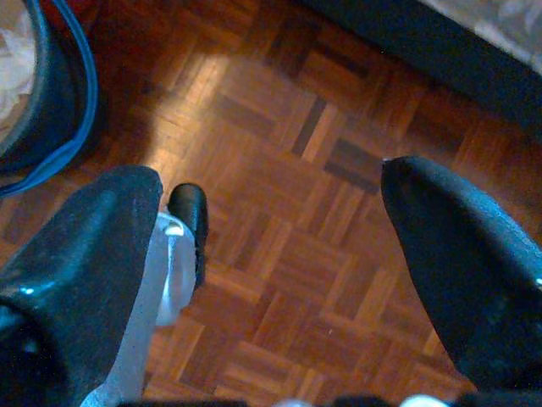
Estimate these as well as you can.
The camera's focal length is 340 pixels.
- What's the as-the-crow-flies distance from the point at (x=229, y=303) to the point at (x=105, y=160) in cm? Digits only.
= 35.5
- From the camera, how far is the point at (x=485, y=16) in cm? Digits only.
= 46.4
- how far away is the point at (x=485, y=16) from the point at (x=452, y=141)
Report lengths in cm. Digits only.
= 28.5
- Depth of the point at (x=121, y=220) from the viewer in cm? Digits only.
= 7.3
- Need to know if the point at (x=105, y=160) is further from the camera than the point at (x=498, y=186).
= No
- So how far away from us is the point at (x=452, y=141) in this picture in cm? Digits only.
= 70.4
